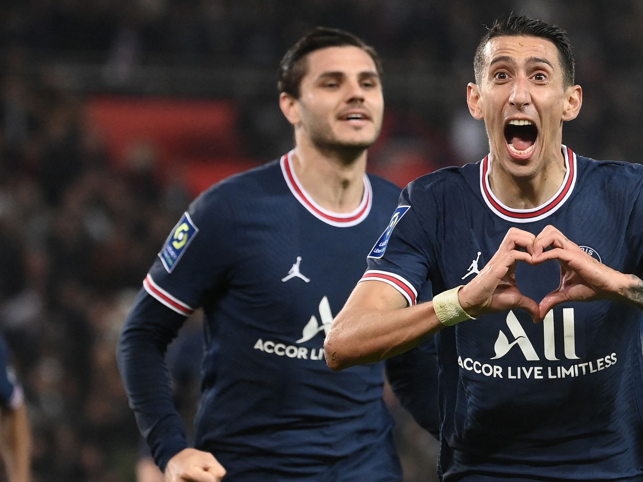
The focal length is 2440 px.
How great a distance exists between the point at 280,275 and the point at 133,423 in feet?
41.4

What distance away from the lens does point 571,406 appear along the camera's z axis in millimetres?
6586

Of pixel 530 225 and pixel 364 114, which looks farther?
pixel 364 114

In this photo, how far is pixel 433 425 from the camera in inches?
357

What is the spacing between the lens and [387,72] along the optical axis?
33.9 meters

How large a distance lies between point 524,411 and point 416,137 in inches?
1069

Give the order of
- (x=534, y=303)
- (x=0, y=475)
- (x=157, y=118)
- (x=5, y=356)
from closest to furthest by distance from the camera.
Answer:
(x=534, y=303), (x=5, y=356), (x=0, y=475), (x=157, y=118)

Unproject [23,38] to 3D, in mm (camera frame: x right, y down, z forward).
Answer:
(-3664, -2485, 29897)

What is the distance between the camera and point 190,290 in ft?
29.6

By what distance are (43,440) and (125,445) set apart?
38.3 inches

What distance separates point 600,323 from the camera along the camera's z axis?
261 inches

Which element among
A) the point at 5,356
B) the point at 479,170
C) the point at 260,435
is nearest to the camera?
the point at 479,170

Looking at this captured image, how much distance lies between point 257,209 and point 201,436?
2.87 ft

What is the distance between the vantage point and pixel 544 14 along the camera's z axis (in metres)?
36.7

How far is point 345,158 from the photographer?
30.6 feet

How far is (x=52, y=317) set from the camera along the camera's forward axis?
2275 centimetres

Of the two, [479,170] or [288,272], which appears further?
[288,272]

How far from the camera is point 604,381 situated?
665 cm

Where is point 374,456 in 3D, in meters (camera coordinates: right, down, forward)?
(0.19, 0.78, 8.82)

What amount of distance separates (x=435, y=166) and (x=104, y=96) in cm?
448

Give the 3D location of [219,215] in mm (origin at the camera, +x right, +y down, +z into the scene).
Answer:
(-378, -93, 9052)

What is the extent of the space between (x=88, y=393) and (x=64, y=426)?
1725 mm

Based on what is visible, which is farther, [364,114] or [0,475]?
[0,475]
